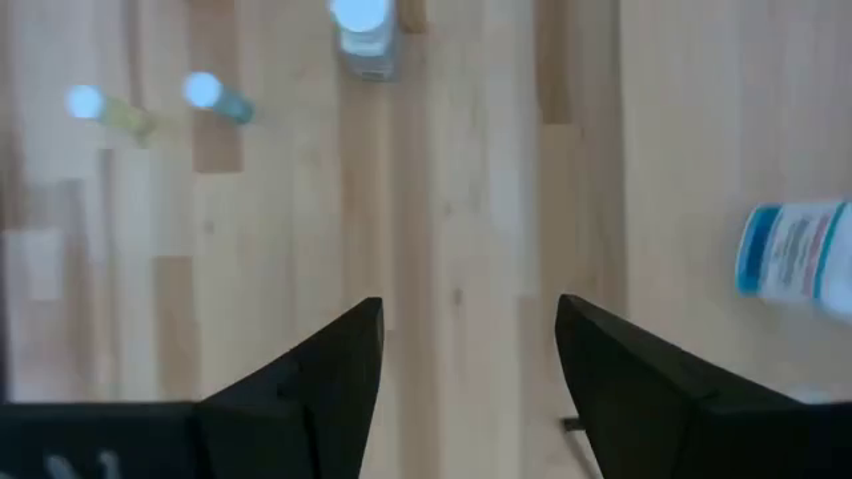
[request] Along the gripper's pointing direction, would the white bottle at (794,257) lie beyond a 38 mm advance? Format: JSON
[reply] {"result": true}
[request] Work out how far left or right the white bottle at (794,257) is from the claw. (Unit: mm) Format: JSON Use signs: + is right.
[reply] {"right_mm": 157}
